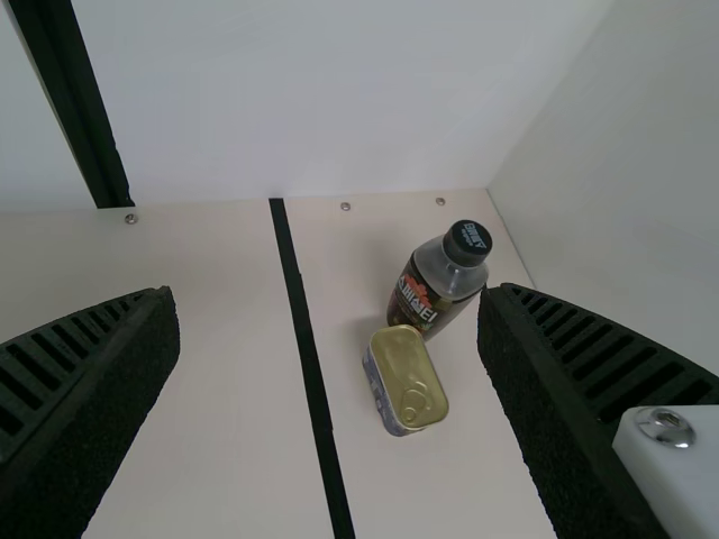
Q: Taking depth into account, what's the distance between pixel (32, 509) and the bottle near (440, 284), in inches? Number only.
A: 14.0
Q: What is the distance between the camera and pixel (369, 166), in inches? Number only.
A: 22.1
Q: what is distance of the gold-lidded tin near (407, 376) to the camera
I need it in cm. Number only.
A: 42.2
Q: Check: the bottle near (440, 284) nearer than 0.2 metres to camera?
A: no
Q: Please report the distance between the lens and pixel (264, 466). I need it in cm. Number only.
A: 39.5
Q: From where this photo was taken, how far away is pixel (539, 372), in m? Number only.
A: 0.080
